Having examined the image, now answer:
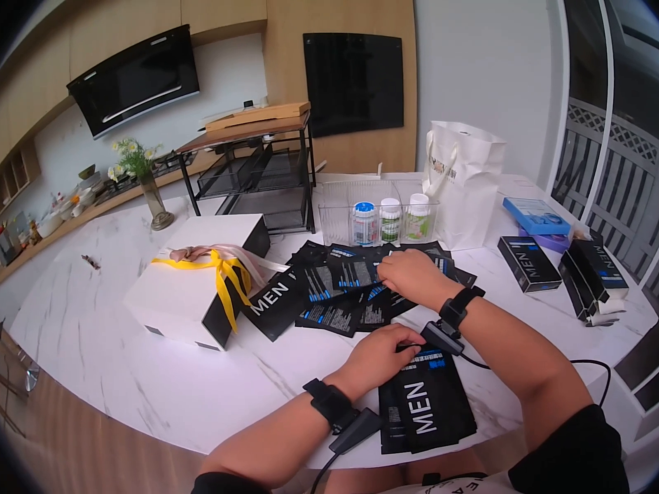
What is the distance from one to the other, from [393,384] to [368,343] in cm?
7.1

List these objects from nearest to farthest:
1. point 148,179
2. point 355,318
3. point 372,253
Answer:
point 355,318, point 372,253, point 148,179

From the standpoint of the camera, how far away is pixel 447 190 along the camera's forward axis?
48.4cm

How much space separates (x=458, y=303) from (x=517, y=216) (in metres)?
0.47

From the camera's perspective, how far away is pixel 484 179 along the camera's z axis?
426 mm

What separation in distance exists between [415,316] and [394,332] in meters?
0.10

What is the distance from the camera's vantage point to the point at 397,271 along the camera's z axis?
0.36m

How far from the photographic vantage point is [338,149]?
1.49 metres

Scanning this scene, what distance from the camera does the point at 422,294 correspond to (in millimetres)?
333

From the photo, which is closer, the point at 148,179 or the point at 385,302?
the point at 385,302

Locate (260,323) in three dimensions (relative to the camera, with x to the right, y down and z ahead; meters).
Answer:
(-0.119, 0.132, 0.413)

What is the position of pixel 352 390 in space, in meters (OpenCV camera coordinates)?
(0.025, 0.168, 0.260)

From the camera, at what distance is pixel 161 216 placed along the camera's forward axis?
73.5 centimetres

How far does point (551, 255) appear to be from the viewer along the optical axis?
42.5cm

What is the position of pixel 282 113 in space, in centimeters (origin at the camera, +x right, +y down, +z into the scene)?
(-12.3, -33.7, 57.3)

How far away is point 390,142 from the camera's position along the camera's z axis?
1476mm

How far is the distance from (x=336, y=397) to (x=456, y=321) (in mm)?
180

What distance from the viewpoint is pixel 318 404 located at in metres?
0.24

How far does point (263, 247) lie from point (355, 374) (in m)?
0.37

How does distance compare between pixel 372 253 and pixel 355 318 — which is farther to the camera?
pixel 372 253

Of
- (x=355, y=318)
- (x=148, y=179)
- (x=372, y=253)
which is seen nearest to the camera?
(x=355, y=318)

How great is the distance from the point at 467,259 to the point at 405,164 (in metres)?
1.04
